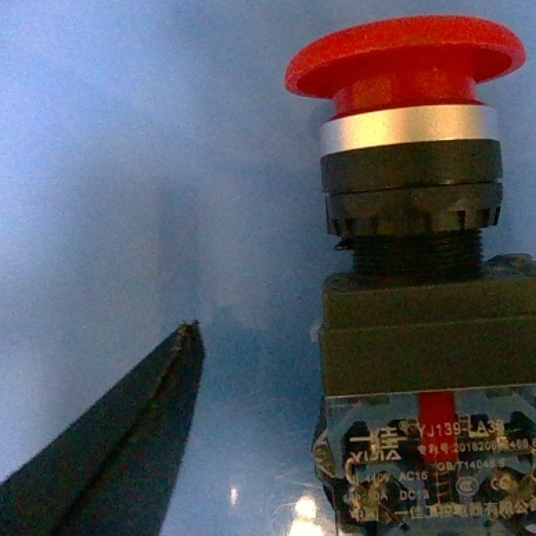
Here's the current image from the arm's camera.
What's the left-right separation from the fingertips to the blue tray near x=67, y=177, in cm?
left by 6.1 cm
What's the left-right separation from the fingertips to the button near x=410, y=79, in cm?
right by 0.5 cm
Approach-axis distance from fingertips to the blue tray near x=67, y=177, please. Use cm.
2.8 cm
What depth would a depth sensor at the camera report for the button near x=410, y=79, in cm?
7.9 cm
